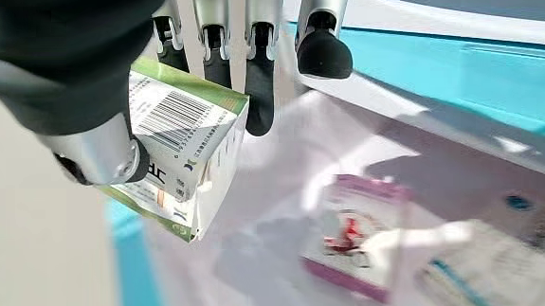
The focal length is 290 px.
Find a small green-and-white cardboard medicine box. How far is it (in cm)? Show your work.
Pixel: (188, 119)
Edge pixels: (158, 220), (194, 76)
Apparent span = sqrt((194 - 158)**2 + (220 - 76)**2) = 148 px
Actual span ~ 5.8 cm
Depth = focal length * actual span / apparent span = 290 * 5.8 / 148 = 11.4 cm
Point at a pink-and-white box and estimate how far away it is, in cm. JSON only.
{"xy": [354, 243], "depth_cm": 27.4}
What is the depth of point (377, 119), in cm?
37.5
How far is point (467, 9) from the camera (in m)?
0.167
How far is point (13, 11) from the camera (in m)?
0.038
